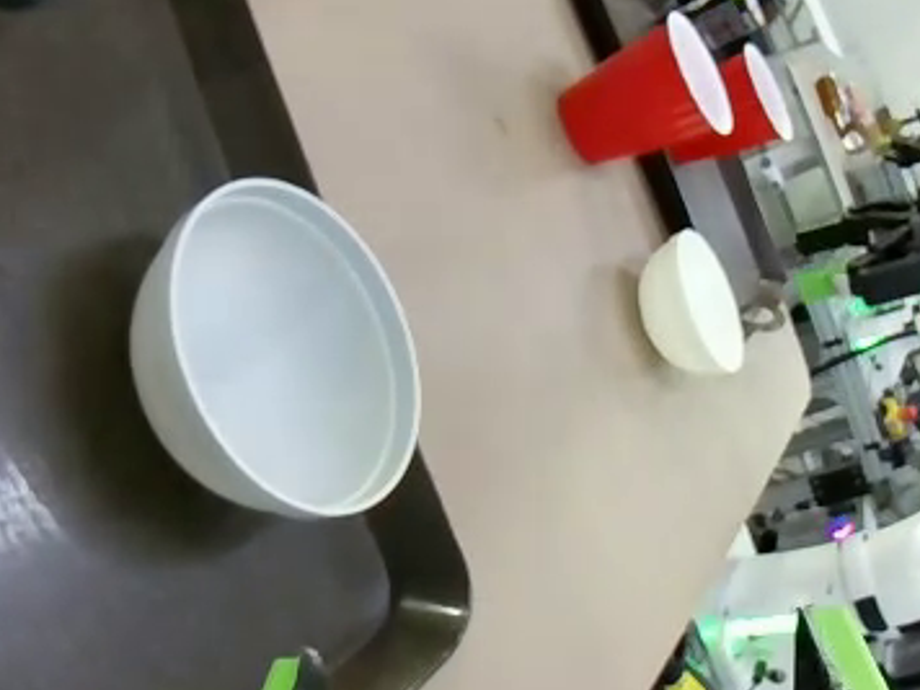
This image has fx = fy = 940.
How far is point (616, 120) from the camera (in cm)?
67.2
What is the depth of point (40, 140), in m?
0.28
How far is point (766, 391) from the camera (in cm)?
96.6
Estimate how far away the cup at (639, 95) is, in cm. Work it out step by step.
Actual size: about 8.0 cm
Edges: (617, 52), (666, 149)
Size in pixels = sqrt((666 - 617)^2 + (149 - 52)^2) = 109 px
Distance = focal length * actual size / size in pixels = 940 * 8.0 / 109 = 69.0 cm
